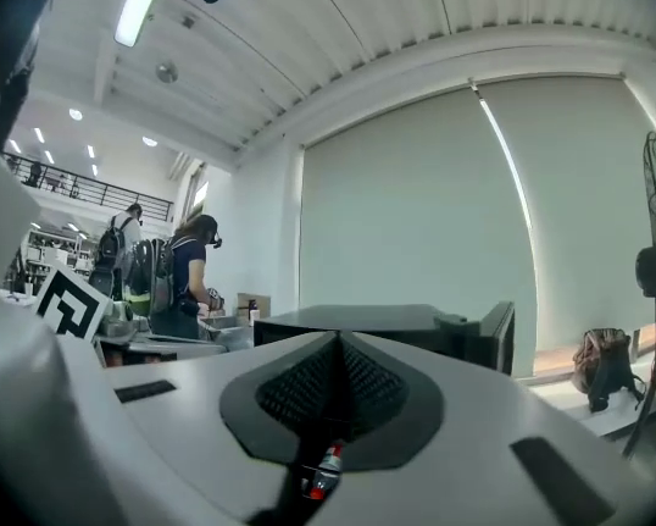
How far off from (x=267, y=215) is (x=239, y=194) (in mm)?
826

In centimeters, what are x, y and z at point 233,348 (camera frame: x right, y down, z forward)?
(-64.8, 59.3, 116.5)

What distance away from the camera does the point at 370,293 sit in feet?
4.279

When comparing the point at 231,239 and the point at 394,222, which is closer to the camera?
the point at 394,222

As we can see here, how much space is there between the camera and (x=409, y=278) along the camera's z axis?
3.755ft

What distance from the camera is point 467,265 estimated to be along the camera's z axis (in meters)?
0.928

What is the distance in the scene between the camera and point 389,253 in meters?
1.231

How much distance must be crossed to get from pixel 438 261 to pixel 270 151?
2076mm

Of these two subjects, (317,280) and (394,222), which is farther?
(317,280)

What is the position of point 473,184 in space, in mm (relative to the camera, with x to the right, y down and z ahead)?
(920, -476, 893)

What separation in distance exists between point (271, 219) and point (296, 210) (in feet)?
0.866

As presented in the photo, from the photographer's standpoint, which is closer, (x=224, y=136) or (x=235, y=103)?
(x=235, y=103)

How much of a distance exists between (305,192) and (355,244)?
0.816 m

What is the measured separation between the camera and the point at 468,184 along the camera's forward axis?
912 mm

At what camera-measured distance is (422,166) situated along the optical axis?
43.02 inches

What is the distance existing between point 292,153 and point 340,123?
1.959 feet

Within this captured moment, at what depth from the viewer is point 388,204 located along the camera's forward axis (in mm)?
1246

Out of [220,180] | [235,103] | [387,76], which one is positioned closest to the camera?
[387,76]

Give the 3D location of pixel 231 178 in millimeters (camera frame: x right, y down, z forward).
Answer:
(-1489, -1233, 2451)

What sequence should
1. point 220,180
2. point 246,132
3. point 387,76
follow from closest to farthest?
point 387,76
point 246,132
point 220,180

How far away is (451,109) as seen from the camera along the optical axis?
0.927m

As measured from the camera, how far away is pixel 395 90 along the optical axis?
3.491 ft

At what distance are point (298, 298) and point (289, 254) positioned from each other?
414 millimetres
